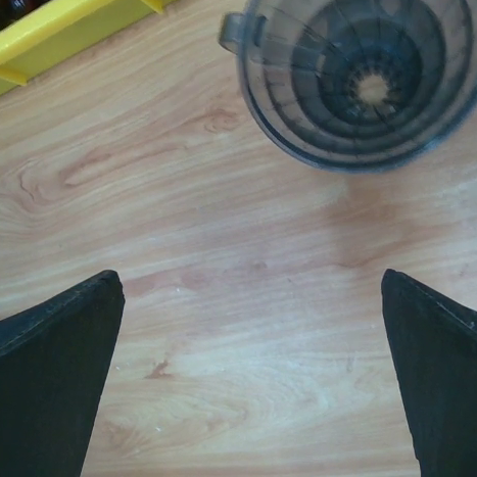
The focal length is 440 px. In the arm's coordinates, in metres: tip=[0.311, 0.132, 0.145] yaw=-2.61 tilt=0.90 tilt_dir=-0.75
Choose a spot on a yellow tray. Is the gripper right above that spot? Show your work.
Yellow tray: at (92, 11)
Spot straight below the gripper: (317, 251)
Error right in the picture ≈ -0.120 m
Error up in the picture ≈ 0.143 m
Picture right, in the arm's axes = (cos(yaw), sin(yaw)) = (cos(-2.61), sin(-2.61)) = (-0.862, -0.507)
Picture up, in the arm's axes = (-sin(yaw), cos(yaw)) = (0.507, -0.862)
Move = error right * picture right + error up * picture up = -0.120 * (-0.862, -0.507) + 0.143 * (0.507, -0.862) = (0.176, -0.062) m
Goal = tip + move = (0.311, 0.132) + (0.176, -0.062) = (0.487, 0.070) m
Length of the move = sqrt(0.176^2 + (-0.062)^2) = 0.187 m
Lined up (within 0.02 m)? 0.187 >= 0.02, so no
